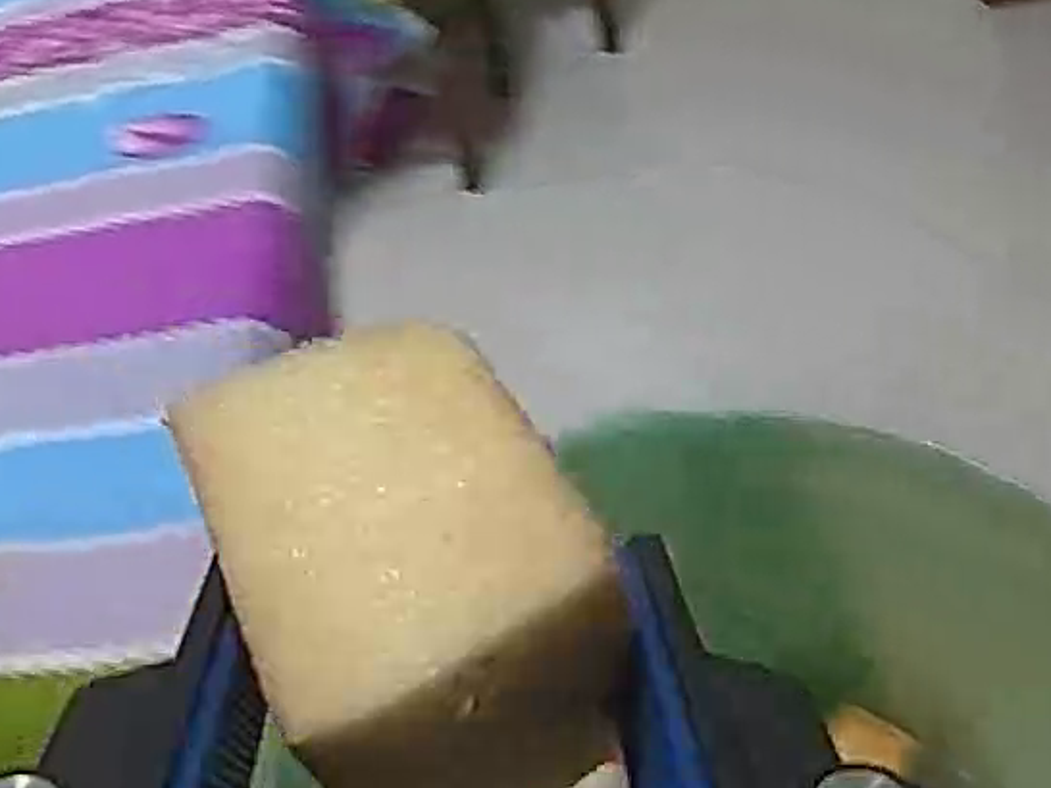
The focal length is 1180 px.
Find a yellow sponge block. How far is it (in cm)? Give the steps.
Pixel: (430, 602)
Endpoints: (252, 653), (587, 511)
Span in the image = sqrt((587 - 252)^2 + (653 - 511)^2) = 364 px
Physical span ≈ 2.9 cm
Distance from the camera = focal length * physical span / span in the image = 1180 * 2.9 / 364 = 9.4 cm
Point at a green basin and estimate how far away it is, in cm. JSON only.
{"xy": [869, 567], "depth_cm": 32.7}
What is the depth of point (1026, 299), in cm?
129.2
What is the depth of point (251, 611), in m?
0.092
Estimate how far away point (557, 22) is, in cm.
200.2
